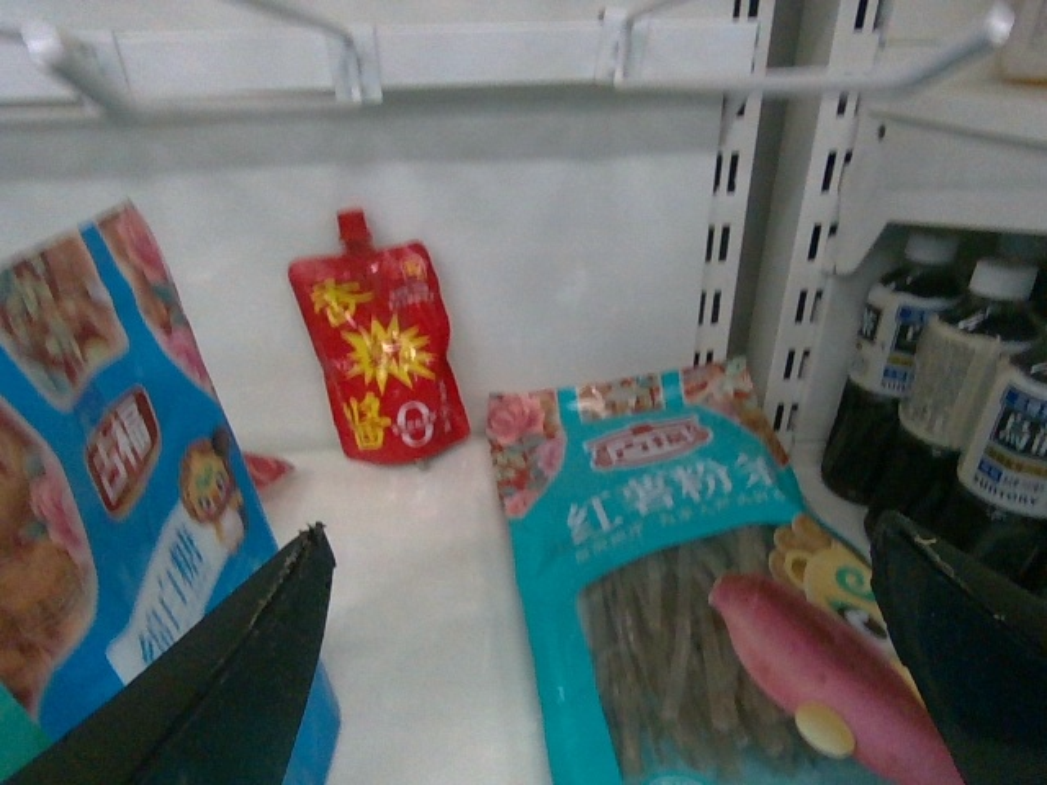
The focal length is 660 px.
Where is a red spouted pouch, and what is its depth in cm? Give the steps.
Pixel: (378, 350)
Opposite edges: (342, 212), (420, 459)
Size in pixels = sqrt((420 - 342)**2 + (459 - 212)**2) = 259 px
Actual size ~ 17.4 cm
Depth = focal length * actual size / size in pixels = 660 * 17.4 / 259 = 44.3 cm
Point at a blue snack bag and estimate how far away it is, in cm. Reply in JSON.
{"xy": [113, 489], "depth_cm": 18.4}
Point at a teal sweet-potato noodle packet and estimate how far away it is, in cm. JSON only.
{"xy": [687, 571], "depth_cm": 32.0}
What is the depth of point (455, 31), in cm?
34.7
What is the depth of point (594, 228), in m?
0.445
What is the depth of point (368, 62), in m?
0.345
